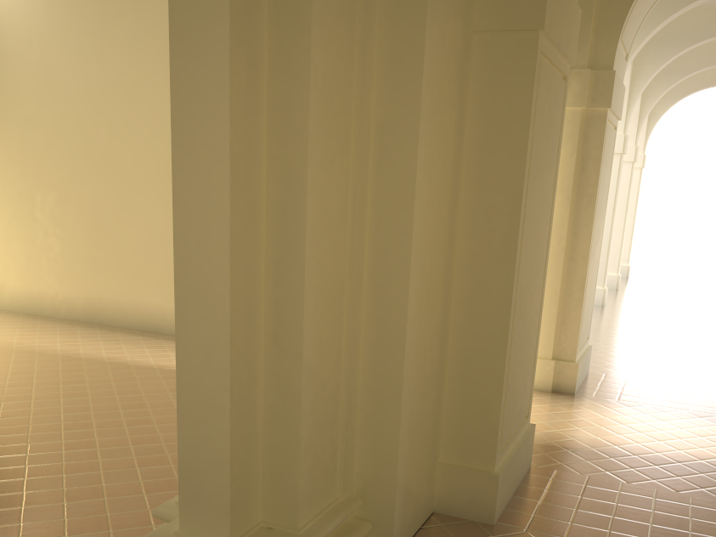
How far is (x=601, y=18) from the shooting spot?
30.7 feet

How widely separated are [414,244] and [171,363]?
257 inches

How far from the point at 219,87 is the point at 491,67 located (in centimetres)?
229

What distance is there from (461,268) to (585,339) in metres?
5.56

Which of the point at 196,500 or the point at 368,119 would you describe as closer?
the point at 196,500

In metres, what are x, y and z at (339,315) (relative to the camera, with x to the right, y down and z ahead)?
(-0.11, 0.29, 4.59)

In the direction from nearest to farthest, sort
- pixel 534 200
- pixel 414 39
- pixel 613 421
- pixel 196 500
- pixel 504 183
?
pixel 196 500, pixel 414 39, pixel 504 183, pixel 534 200, pixel 613 421

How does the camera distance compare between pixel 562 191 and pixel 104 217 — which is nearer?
pixel 562 191

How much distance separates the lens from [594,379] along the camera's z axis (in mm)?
10576

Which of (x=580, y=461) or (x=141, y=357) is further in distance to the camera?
(x=141, y=357)

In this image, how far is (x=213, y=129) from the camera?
153 inches

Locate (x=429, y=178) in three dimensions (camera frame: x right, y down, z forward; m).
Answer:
(0.45, -0.56, 4.86)

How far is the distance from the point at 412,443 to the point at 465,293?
123 centimetres

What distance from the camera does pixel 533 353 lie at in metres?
6.60

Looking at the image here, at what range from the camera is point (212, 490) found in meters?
4.09

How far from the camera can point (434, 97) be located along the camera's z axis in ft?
15.8

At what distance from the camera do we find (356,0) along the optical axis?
4.47 m

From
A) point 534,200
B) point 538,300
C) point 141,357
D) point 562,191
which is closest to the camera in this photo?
point 534,200

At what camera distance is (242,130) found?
13.0 feet

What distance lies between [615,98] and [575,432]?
168 inches

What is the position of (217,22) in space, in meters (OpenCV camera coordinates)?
(-0.67, -1.15, 3.83)

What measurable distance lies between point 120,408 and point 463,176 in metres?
4.83

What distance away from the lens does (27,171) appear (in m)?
13.2
